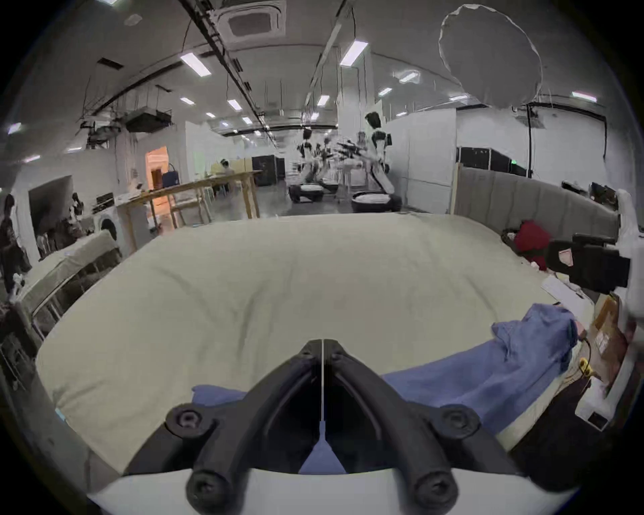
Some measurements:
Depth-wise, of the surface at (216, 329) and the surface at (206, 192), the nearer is the surface at (216, 329).
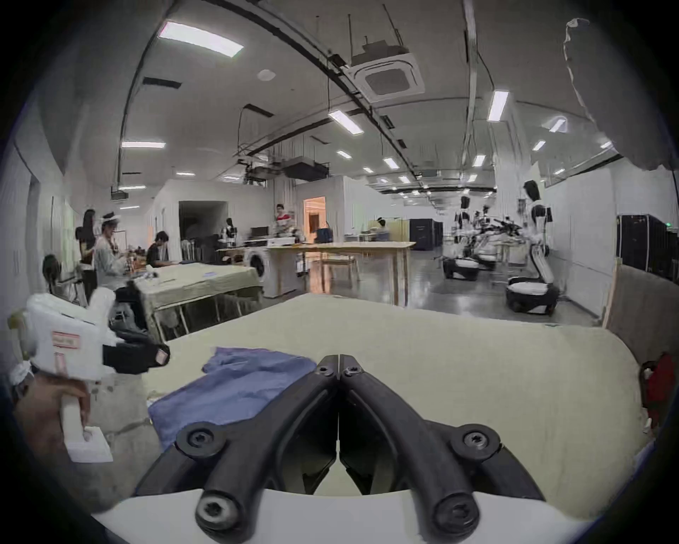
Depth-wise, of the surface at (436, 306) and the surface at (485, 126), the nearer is the surface at (436, 306).
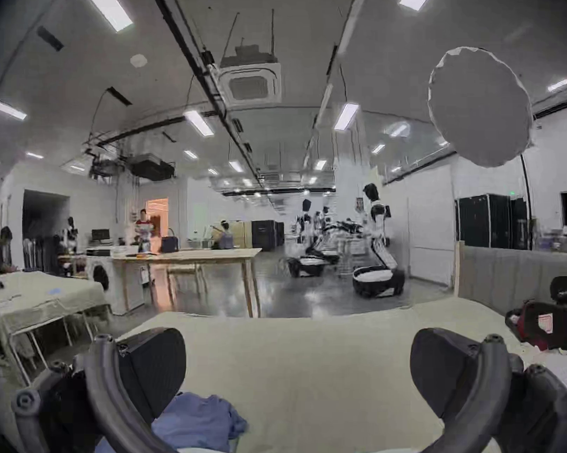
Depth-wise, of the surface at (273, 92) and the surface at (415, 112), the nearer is the surface at (273, 92).
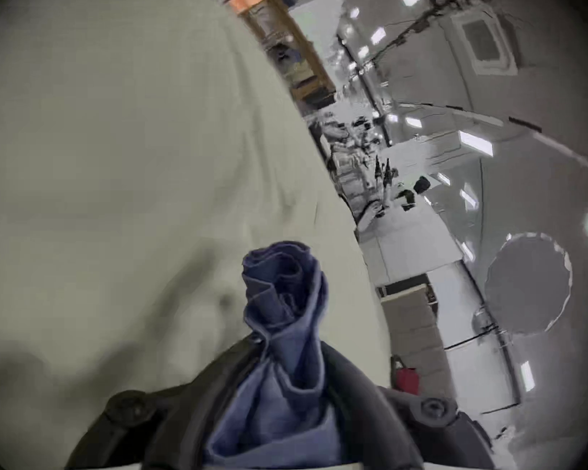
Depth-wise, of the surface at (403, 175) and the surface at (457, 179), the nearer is the surface at (403, 175).
